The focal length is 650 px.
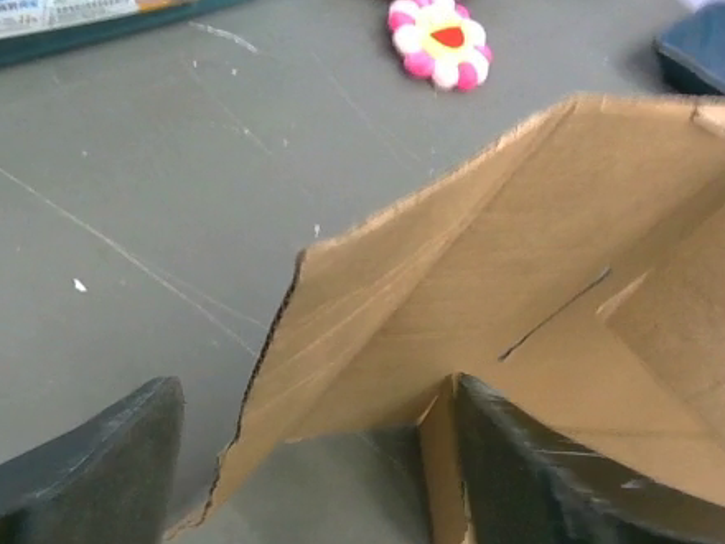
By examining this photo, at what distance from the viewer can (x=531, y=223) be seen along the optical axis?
0.149 metres

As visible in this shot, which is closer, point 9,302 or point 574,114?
point 574,114

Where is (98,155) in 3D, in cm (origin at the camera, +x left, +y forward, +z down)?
(12.1, 28.8, -5.3)

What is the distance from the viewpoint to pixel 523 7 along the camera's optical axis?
1.625ft

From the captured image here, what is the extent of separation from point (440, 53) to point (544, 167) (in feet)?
0.958

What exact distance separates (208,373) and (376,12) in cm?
27.8

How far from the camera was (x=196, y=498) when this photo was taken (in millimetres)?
225

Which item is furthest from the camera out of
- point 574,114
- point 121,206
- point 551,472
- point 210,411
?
point 121,206

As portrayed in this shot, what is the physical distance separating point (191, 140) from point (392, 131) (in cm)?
11.6

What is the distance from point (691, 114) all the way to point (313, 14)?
314 millimetres

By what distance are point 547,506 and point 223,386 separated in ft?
0.621

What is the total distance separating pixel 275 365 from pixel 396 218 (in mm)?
36

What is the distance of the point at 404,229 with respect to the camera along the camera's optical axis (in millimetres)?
115

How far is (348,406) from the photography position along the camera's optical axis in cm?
23.4

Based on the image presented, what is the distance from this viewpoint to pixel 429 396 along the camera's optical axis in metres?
0.248

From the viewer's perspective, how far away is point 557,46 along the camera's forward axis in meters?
0.483

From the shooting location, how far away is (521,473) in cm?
9.2

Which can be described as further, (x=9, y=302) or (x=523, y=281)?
(x=9, y=302)

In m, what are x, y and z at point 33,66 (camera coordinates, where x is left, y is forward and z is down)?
(0.157, 0.300, -0.098)

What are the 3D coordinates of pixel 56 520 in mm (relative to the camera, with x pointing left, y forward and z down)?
(36, 72, 30)

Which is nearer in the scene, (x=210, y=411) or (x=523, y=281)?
(x=523, y=281)

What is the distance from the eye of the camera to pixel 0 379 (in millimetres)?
221

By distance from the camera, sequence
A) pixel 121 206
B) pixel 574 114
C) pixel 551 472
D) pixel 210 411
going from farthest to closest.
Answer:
pixel 121 206 → pixel 210 411 → pixel 574 114 → pixel 551 472
